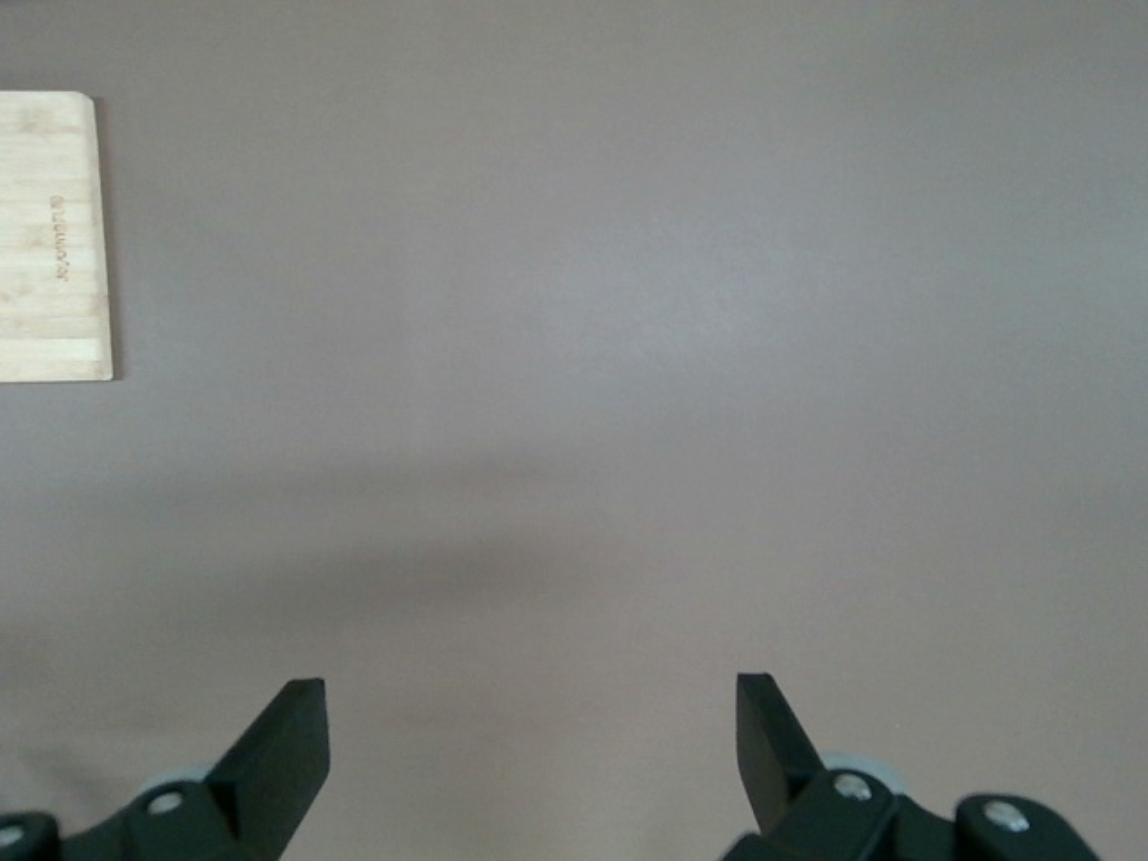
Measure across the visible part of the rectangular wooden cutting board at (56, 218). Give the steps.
Physical span ~ 23.8 cm
Edge pixels: (56, 92), (56, 379)
Apparent span = 379 - 92 = 287 px
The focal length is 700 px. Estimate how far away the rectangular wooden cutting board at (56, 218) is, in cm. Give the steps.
Distance = focal length * physical span / apparent span = 700 * 23.8 / 287 = 58.0 cm
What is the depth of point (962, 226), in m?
0.61
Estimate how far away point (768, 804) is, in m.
0.13
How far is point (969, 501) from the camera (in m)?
0.63
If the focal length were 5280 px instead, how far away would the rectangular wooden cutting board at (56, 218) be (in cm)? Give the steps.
Distance = focal length * physical span / apparent span = 5280 * 23.8 / 287 = 437.9 cm
